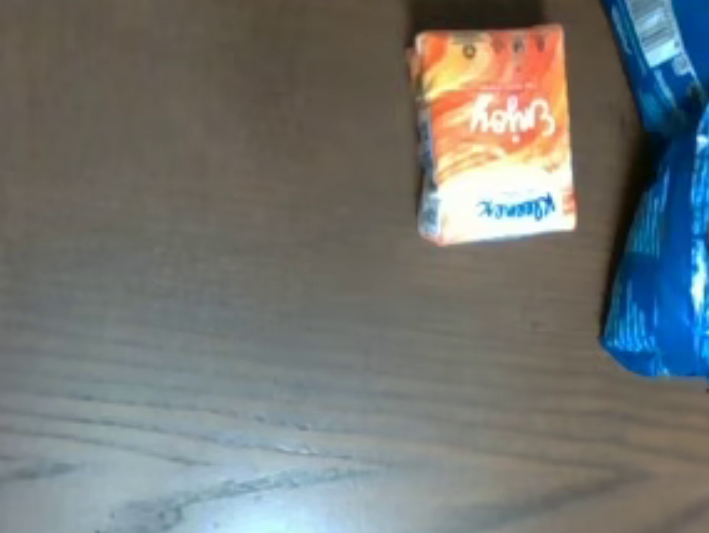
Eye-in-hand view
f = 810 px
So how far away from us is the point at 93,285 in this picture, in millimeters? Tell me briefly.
Maybe 300 millimetres.
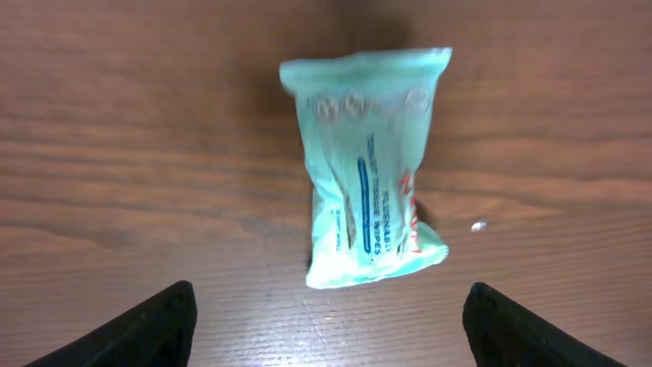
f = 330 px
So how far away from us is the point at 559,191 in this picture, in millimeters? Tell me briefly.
Maybe 225 millimetres.
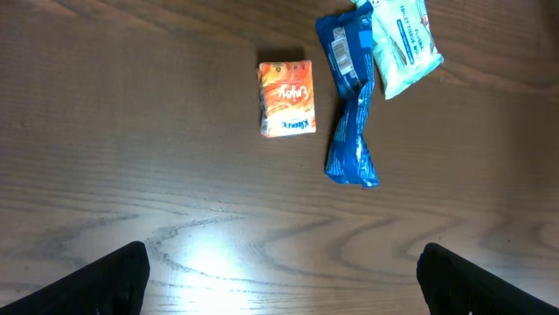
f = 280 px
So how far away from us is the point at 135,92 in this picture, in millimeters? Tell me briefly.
Maybe 274 millimetres.
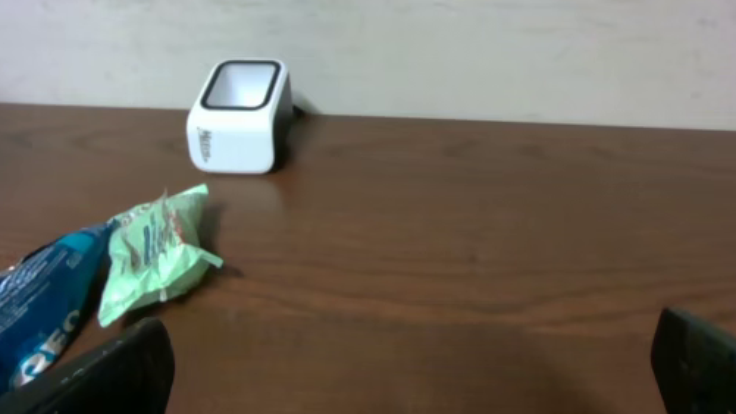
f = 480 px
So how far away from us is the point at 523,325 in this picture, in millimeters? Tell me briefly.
Maybe 319 millimetres.
